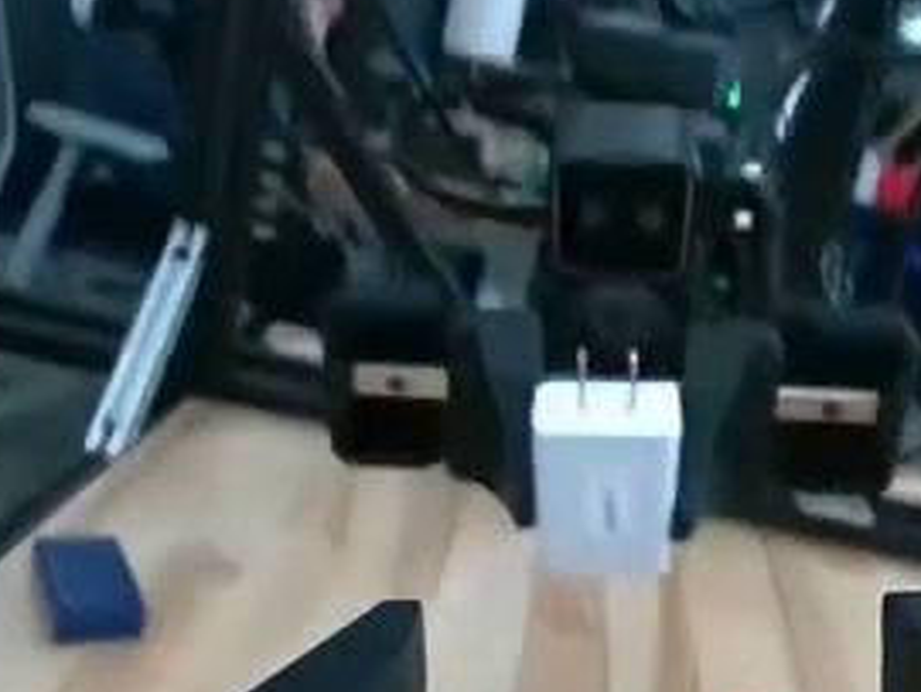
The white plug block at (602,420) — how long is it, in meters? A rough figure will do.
0.05
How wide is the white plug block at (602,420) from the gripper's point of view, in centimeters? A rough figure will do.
3
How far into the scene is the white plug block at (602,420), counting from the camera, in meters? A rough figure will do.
0.27
